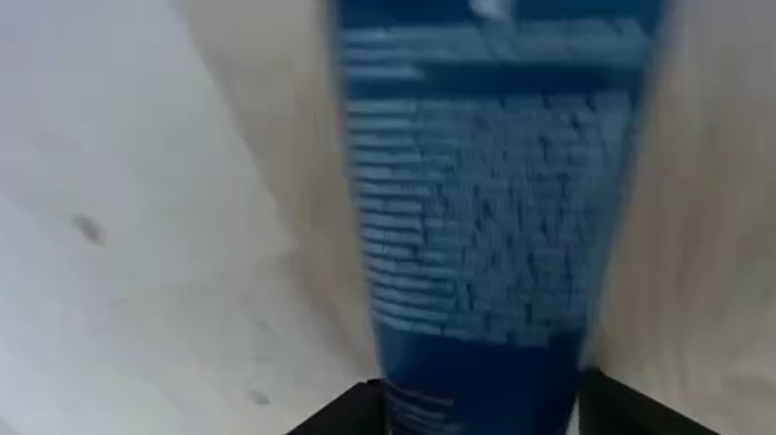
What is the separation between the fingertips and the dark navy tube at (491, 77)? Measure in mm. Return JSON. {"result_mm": 64}
